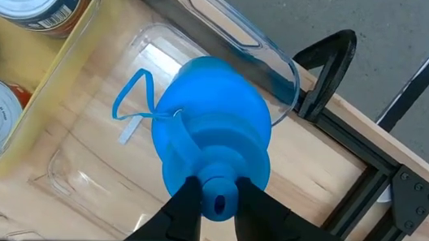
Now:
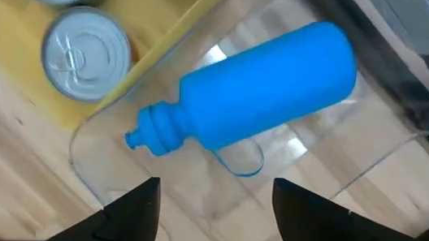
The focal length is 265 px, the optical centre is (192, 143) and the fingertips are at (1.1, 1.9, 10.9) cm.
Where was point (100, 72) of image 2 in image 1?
[0, 129]
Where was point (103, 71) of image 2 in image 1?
[2, 127]
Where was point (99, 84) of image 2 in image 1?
[1, 140]
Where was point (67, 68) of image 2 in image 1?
out of view
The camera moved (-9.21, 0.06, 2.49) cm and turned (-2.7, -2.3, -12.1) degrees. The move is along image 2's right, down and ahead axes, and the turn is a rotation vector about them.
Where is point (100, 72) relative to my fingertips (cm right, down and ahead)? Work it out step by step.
In image 1: (0, 129)
Lens distortion: small
Without the rotation = (0, 129) rotated by (2.7, 2.3, 12.1) degrees = (23, 79)
Disparity in x = 23 - 100 = -77 px
Pixels from centre = 23 - 192 = -169 px
Depth = (focal length × move right - pixels from centre × move ahead) / disparity = (265 × (-9.21) - (-169) × 2.49) / (-77) = (-2440.65 - (-420.81)) / (-77) = -2019.84 / (-77) = 26.2 cm
Right of the camera = (x - centre x) × depth / focal length = (100 - 192) × 26.2 / 265 = -9.1 cm
Down from the camera = (y - centre y) × depth / focal length = (72 - 143) × 26.2 / 265 = -7.0 cm
From the fingertips = (right, down, depth) - fingertips = (-9.1, -7.0, 26.2) - (1.1, 1.9, 10.9) = (-10.2, -8.9, 15.3) cm
Is that point where the fingertips would close? no
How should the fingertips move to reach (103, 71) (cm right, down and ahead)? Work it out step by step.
In image 1: (2, 127)
Lens distortion: small
Without the rotation = (2, 127) rotated by (2.7, 2.3, 12.1) degrees = (25, 77)
Disparity in x = 25 - 103 = -78 px
Pixels from centre = 25 - 192 = -167 px
Depth = (focal length × move right - pixels from centre × move ahead) / disparity = (265 × (-9.21) - (-167) × 2.49) / (-78) = (-2440.65 - (-415.83)) / (-78) = -2024.82 / (-78) = 26.0 cm
Right of the camera = (x - centre x) × depth / focal length = (103 - 192) × 26.0 / 265 = -8.7 cm
Down from the camera = (y - centre y) × depth / focal length = (71 - 143) × 26.0 / 265 = -7.1 cm
From the fingertips = (right, down, depth) - fingertips = (-8.7, -7.1, 26.0) - (1.1, 1.9, 10.9) = (-9.8, -9.0, 15.1) cm
Is that point where the fingertips would close? no
